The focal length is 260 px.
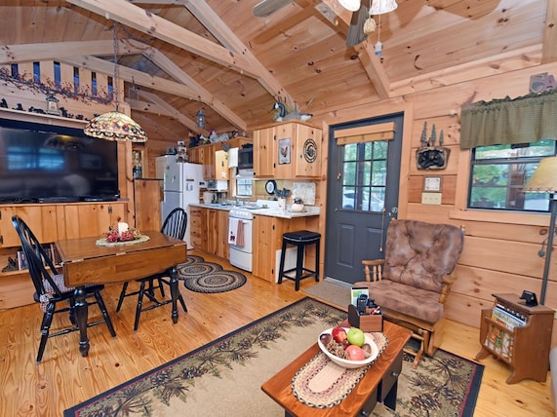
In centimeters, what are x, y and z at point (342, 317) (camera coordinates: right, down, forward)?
(64, 108, 262)

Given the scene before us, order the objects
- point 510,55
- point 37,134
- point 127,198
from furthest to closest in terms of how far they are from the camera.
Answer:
1. point 127,198
2. point 37,134
3. point 510,55

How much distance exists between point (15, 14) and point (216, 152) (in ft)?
9.60

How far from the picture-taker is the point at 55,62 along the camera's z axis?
2958 mm

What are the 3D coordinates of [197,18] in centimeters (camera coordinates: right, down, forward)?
(-97, -227, 315)

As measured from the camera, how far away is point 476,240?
2473mm

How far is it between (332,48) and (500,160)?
1.96 metres

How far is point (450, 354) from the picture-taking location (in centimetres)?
210

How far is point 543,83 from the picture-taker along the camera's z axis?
2.10 meters

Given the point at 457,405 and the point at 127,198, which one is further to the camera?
the point at 127,198

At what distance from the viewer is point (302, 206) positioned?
3666 mm

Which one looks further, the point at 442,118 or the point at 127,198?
the point at 127,198

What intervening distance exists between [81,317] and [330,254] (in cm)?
279

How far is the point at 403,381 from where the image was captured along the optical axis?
1.79m

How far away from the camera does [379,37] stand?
2.56 metres

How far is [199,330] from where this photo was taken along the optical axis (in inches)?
92.6

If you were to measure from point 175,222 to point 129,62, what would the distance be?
8.84 feet

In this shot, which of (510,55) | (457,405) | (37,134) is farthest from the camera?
(37,134)

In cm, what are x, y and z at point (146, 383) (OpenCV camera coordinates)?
(-87, 115, 172)

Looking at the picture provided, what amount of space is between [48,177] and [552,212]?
14.7 feet

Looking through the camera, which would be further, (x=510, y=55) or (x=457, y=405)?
(x=510, y=55)

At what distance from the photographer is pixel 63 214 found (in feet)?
9.17

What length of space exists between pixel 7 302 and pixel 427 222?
440cm
